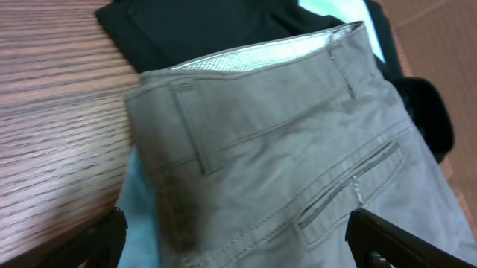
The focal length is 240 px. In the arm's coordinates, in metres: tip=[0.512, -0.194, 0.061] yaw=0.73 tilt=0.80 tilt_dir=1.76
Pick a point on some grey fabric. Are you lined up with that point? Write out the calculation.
Grey fabric: at (280, 142)
Where the gripper would land if lowered vertically: (215, 216)
Gap right in the picture ≈ 0.041 m
Gap up in the picture ≈ 0.040 m
Picture right, in the arm's axes = (cos(yaw), sin(yaw)) = (cos(0.73), sin(0.73)) = (0.745, 0.667)
Picture up, in the arm's axes = (-sin(yaw), cos(yaw)) = (-0.667, 0.745)
Move = gap right × picture right + gap up × picture up = 0.041 × (0.745, 0.667) + 0.040 × (-0.667, 0.745) = (0.004, 0.057) m
Target = tip + move = (0.512, -0.194) + (0.004, 0.057) = (0.516, -0.137) m
Distance to move = √(0.004² + 0.057²) = 0.057 m
Lined up (within 0.02 m)? 0.057 ≥ 0.02, so no
